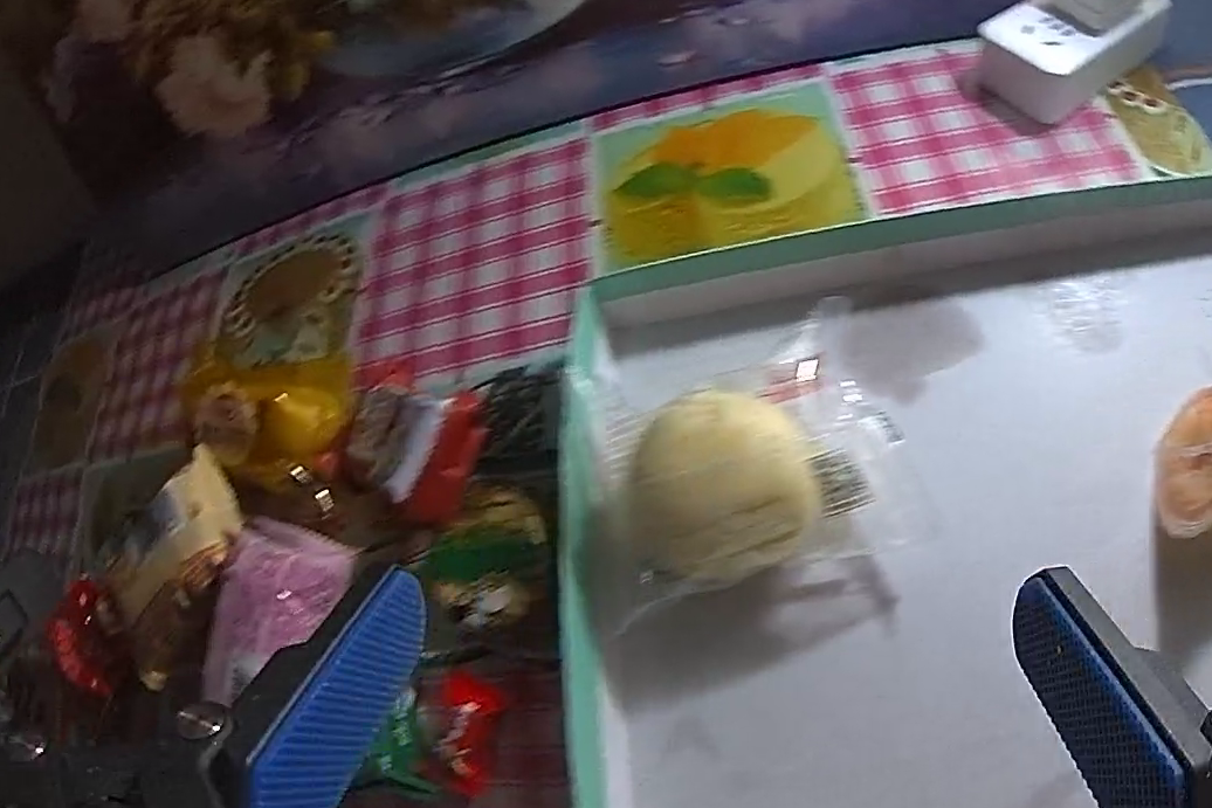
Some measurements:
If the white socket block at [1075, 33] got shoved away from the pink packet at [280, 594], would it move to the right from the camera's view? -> Yes
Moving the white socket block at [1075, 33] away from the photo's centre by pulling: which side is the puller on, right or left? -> Right
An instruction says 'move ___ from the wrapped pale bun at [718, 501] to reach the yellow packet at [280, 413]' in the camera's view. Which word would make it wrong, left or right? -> Right
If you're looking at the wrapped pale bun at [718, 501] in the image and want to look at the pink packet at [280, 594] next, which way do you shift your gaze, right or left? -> Left
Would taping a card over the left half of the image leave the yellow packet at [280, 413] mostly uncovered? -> No
